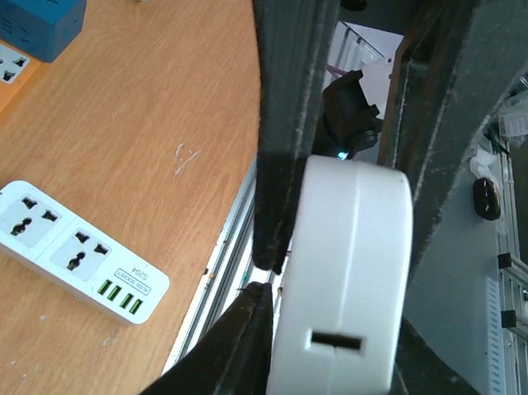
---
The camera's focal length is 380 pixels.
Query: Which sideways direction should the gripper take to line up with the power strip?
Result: Left
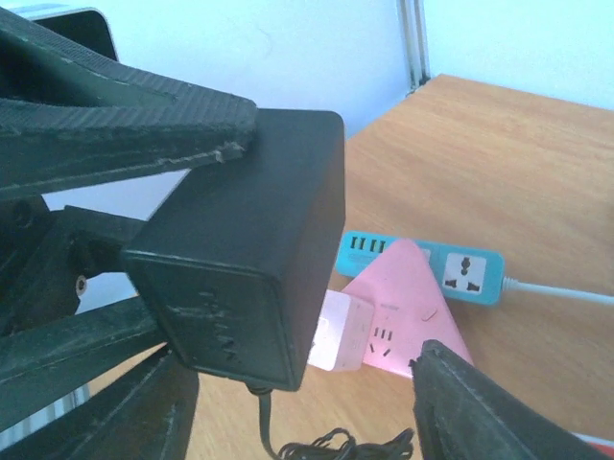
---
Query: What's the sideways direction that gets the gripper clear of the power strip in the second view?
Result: Left
